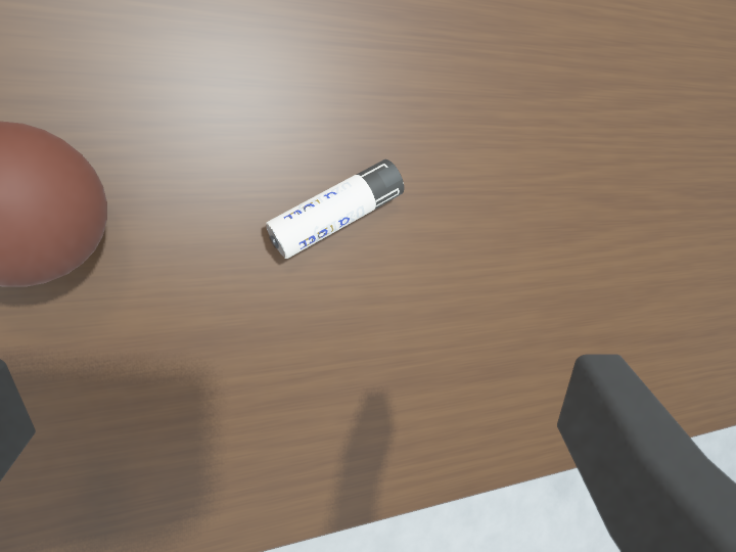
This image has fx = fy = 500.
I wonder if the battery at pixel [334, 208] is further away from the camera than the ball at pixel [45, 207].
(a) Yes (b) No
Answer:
(a) Yes
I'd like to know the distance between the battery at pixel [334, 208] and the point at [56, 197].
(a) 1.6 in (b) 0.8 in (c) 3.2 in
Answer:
(c) 3.2 in
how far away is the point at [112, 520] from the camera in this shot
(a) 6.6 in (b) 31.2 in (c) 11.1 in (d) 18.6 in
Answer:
(a) 6.6 in
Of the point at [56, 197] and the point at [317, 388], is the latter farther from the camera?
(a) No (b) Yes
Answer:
(b) Yes
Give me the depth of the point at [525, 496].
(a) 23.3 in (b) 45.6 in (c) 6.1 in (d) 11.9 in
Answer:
(b) 45.6 in
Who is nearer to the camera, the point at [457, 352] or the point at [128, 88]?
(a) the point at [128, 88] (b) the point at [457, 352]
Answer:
(a) the point at [128, 88]
